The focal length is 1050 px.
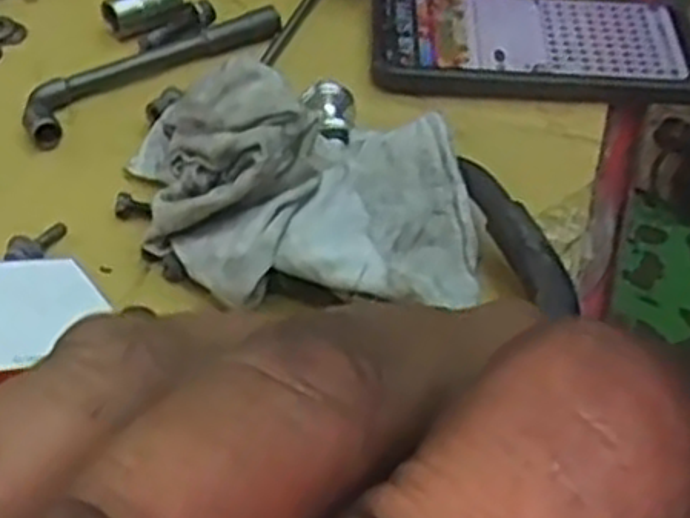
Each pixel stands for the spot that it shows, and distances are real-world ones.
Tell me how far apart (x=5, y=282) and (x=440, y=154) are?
0.18 meters

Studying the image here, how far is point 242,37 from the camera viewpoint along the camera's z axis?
0.54 m

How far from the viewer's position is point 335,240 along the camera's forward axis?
1.316ft

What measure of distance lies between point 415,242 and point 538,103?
0.450 ft

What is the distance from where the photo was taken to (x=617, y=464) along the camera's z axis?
9.0cm

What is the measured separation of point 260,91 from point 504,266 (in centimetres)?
12.2

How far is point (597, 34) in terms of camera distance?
55.8 cm

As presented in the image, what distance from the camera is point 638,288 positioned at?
4.699 feet

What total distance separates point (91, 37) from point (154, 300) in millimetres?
186

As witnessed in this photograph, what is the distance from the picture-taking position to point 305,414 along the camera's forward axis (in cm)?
9.8

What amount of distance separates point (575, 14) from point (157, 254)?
272 mm

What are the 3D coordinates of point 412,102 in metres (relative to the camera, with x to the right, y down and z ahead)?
(0.033, -0.077, 0.527)

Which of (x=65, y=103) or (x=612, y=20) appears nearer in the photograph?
(x=65, y=103)

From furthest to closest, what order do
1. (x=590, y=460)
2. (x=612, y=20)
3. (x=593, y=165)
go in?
1. (x=612, y=20)
2. (x=593, y=165)
3. (x=590, y=460)

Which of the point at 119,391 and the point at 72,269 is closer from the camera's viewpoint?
the point at 119,391

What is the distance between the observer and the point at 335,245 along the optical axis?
0.40 metres

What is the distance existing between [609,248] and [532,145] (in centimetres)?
8.7

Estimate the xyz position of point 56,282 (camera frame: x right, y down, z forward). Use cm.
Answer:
(-11.3, 0.9, 40.8)

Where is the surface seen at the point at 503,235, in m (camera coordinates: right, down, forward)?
(0.064, -0.009, 0.432)

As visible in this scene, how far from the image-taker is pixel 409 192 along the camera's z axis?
437mm

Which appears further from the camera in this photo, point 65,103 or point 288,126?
point 65,103

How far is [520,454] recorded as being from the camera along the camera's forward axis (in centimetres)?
9.0

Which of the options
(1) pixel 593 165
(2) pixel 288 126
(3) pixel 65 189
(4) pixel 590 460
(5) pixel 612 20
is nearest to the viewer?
(4) pixel 590 460
